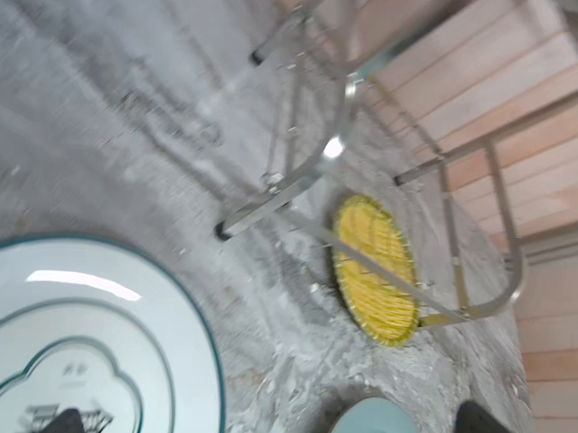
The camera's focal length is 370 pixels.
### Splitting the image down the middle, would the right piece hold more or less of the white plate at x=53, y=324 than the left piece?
less

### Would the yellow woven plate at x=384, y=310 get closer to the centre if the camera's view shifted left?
no

